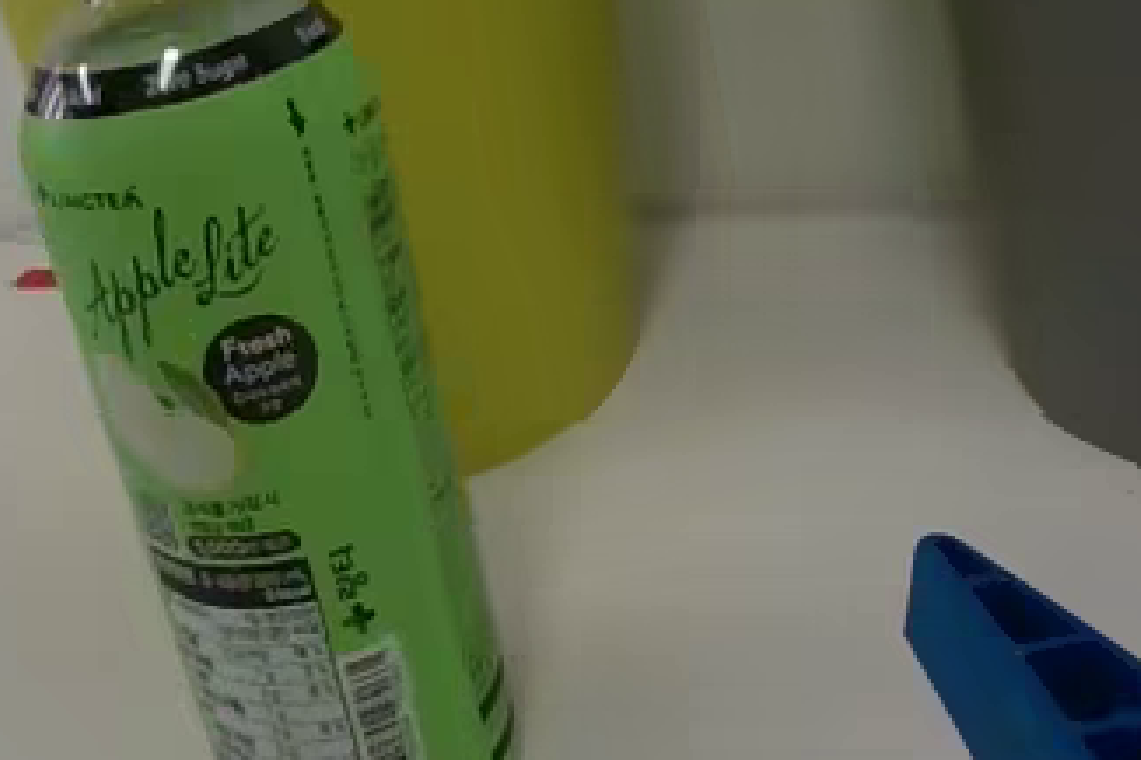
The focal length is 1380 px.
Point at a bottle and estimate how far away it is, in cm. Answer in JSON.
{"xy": [218, 215], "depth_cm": 21.4}
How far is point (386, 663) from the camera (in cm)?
25.0
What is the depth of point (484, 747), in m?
0.270
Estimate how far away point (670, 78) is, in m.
0.509
